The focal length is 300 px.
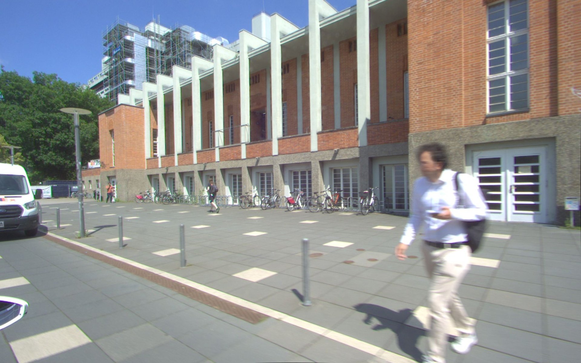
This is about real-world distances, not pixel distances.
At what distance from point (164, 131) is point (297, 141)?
16.5m

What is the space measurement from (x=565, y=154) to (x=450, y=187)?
895 centimetres

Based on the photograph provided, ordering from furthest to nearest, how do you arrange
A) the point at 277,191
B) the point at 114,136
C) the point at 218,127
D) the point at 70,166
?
1. the point at 70,166
2. the point at 114,136
3. the point at 218,127
4. the point at 277,191

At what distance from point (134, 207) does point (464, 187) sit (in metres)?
21.8

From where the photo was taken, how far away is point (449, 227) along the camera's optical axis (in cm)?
246

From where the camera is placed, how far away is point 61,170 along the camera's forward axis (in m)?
53.6

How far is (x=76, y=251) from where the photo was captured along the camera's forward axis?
23.6 ft

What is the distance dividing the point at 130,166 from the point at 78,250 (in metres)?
24.0

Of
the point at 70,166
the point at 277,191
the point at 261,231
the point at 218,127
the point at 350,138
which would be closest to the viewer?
the point at 261,231

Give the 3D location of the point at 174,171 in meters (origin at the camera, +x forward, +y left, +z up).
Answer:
(26.38, 10.30, 1.36)

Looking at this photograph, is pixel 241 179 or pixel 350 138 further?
pixel 241 179

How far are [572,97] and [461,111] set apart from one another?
9.03 feet

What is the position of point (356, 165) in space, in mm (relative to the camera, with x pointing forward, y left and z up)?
(15541, -3448, 1073)

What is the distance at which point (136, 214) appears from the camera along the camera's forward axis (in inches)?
632

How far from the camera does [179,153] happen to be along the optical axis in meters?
26.0

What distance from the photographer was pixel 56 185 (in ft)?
150

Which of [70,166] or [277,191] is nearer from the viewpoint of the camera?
[277,191]

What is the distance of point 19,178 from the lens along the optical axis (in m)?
10.8

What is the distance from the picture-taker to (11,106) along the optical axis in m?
46.5

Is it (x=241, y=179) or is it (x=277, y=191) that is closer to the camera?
(x=277, y=191)

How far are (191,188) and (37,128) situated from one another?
1456 inches

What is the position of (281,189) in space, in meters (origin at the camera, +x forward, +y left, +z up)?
(18.50, 0.59, -0.16)

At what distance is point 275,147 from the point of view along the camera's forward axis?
18.5 meters
